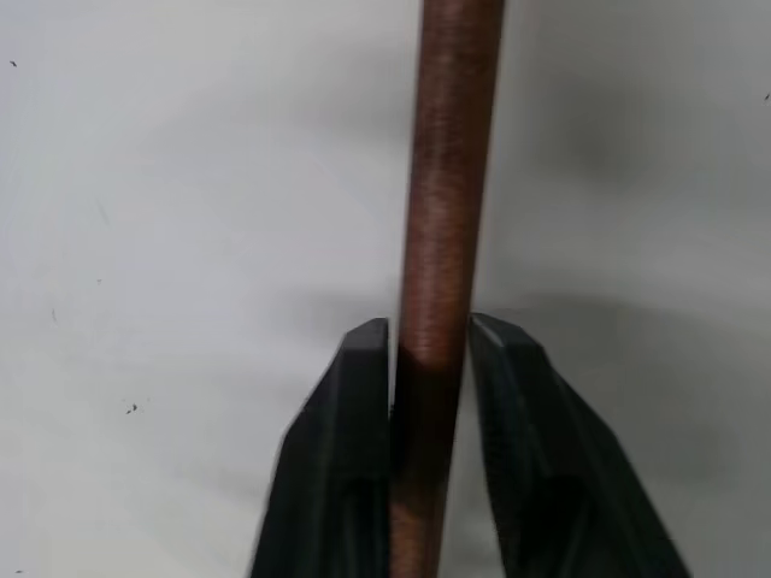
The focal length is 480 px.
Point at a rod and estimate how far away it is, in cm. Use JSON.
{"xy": [459, 29], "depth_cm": 7.2}
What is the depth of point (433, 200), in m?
0.080
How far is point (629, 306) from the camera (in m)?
0.100
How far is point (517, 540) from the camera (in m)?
0.067
